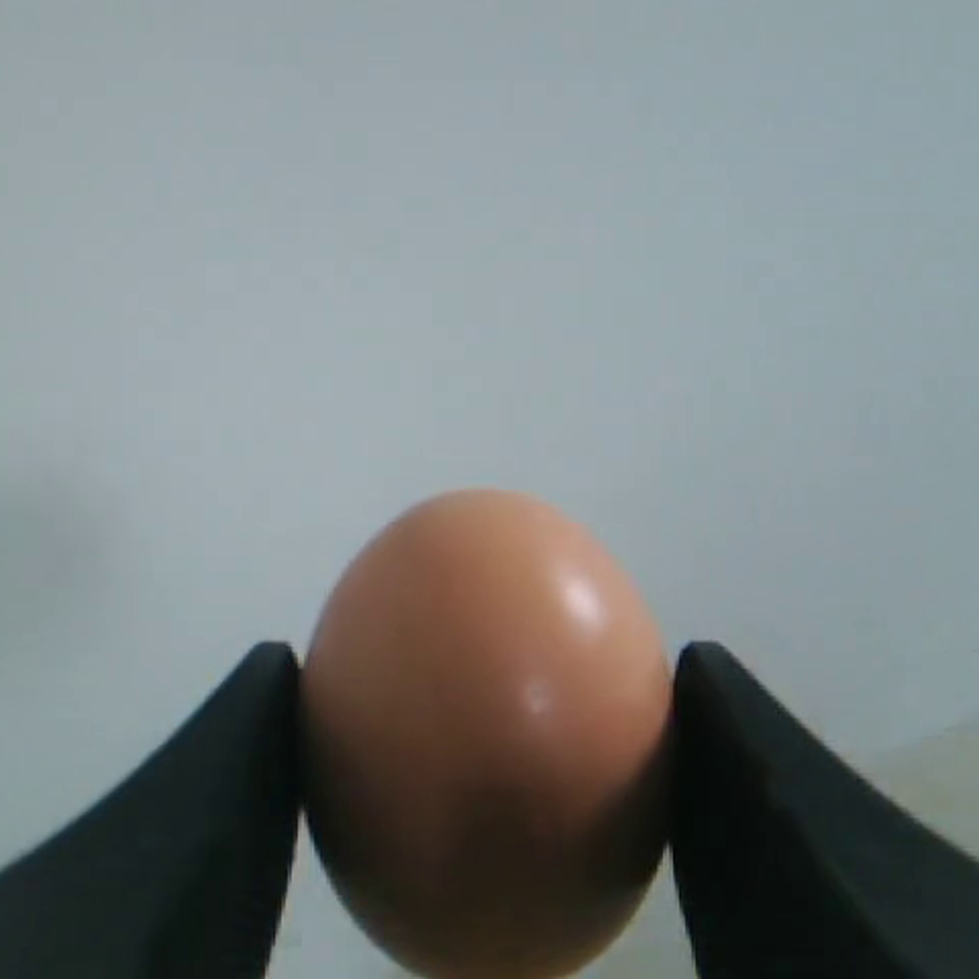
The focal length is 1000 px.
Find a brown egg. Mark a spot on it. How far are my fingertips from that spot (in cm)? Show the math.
Where the fingertips would meet: pixel (489, 714), depth ≈ 12.0 cm
Brown egg: pixel (486, 674), depth ≈ 9.1 cm
Ahead = object depth - fingertip depth = 9.1 - 12.0 = -2.9 cm
Right of the fingertips ≈ 0.0 cm
Down from the fingertips ≈ -1.1 cm
Straight-line distance = sqrt(ahead^2 + right^2 + down^2) = sqrt((-2.9)^2 + 0.0^2 + (-1.1)^2) = 3.1 cm
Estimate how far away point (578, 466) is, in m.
0.44
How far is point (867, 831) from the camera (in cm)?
8.0
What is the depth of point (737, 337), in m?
0.43
